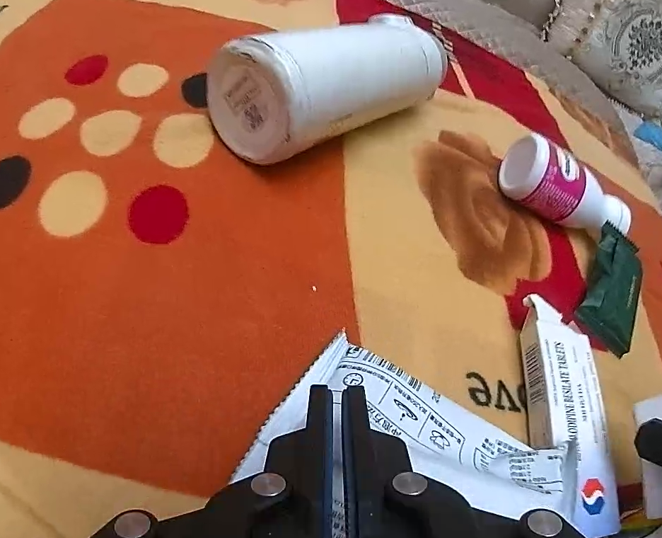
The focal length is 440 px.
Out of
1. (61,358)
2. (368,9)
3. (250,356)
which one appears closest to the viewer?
(61,358)

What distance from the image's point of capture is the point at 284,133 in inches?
7.28

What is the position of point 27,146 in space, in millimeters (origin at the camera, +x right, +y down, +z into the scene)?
(-151, -63, 173)

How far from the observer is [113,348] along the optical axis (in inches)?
5.53

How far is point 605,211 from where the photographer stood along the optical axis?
27.4cm

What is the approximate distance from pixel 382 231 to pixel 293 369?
0.092 metres

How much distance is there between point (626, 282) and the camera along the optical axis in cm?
25.2

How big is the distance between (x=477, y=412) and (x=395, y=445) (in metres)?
0.104

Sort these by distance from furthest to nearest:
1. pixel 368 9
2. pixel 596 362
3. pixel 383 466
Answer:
pixel 368 9 > pixel 596 362 > pixel 383 466

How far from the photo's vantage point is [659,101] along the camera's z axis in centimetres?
119.5

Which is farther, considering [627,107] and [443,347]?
[627,107]

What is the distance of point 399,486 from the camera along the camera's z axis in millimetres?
74

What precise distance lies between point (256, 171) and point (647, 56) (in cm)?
162.3

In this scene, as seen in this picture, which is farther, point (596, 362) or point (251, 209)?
point (596, 362)

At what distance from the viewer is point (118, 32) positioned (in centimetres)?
25.0

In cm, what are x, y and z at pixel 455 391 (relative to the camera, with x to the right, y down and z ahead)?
(5.5, 5.3, 18.2)

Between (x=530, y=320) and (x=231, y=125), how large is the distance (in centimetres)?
17.8

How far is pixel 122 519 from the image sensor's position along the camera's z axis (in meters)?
0.062

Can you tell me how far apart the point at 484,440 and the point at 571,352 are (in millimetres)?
78

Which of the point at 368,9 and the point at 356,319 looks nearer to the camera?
the point at 356,319

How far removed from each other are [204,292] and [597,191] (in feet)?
0.887

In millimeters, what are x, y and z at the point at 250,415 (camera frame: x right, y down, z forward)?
(-29, 51, 146)

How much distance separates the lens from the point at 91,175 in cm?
17.8
